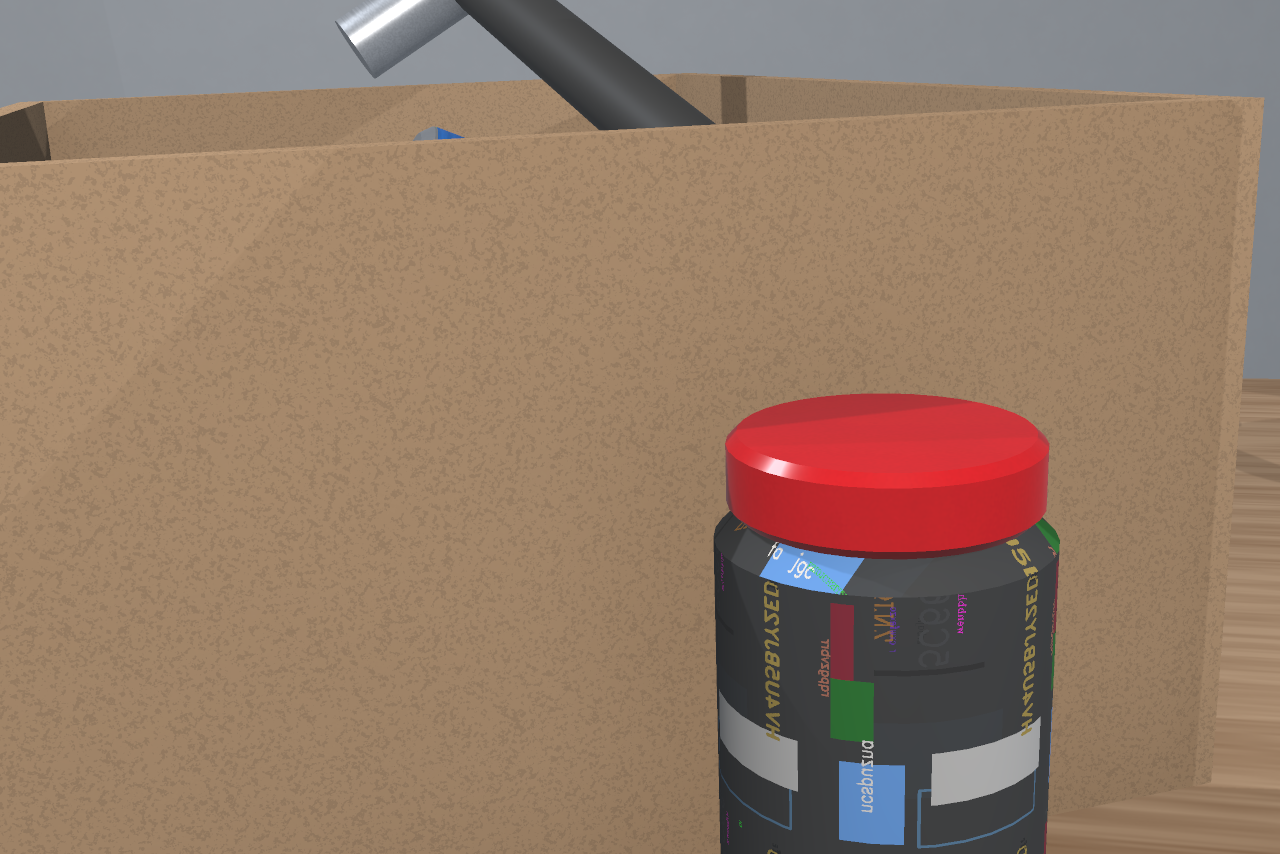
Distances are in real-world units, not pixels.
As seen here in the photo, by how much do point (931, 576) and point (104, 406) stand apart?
0.15m

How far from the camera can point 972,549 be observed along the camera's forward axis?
240mm

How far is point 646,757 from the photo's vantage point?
31.6cm

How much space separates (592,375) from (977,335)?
87 millimetres

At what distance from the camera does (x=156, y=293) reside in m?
0.26

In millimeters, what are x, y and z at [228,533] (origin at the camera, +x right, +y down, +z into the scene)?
(-79, 21, 277)

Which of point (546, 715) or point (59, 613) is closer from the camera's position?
point (59, 613)

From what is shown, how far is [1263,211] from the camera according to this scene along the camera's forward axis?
10.016ft

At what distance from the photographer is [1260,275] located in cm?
308.9

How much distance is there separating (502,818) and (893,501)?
0.13 m

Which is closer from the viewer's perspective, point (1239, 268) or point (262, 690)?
point (262, 690)

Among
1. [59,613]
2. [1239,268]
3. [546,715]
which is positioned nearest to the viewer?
[59,613]

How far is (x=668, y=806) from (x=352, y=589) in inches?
3.50

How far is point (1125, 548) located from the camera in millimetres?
340

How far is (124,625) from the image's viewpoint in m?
0.28

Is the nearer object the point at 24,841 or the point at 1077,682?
the point at 24,841

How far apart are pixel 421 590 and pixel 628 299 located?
0.07 metres

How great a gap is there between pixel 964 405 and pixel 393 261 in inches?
4.43

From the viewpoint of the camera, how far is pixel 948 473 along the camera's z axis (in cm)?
23.5

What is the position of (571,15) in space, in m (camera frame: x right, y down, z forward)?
(-0.024, -0.144, 0.504)

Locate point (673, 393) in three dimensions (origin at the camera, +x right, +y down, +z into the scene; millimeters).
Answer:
(7, -7, 297)

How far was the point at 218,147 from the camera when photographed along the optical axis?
62.8 centimetres

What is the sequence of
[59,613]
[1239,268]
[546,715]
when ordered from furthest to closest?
[1239,268], [546,715], [59,613]
